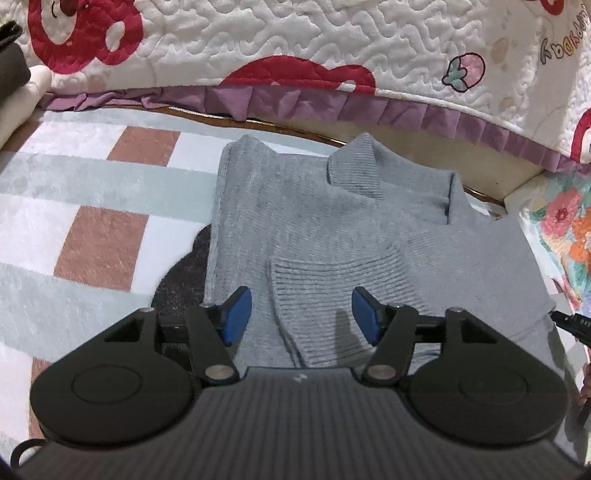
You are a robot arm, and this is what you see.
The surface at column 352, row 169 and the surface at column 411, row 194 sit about 11.1 centimeters from each other.
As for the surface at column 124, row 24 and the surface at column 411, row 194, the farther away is the surface at column 411, row 194.
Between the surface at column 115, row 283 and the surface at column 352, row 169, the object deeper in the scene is the surface at column 352, row 169.
